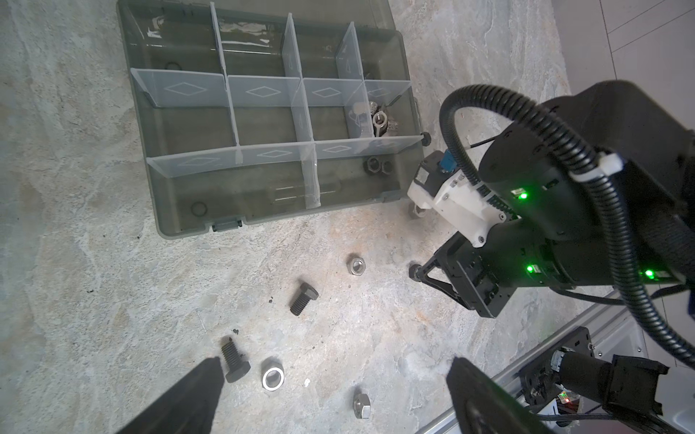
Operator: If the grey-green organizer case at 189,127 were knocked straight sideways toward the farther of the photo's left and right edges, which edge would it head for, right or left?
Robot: Right.
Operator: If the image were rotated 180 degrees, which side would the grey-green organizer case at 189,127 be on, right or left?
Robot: Right.
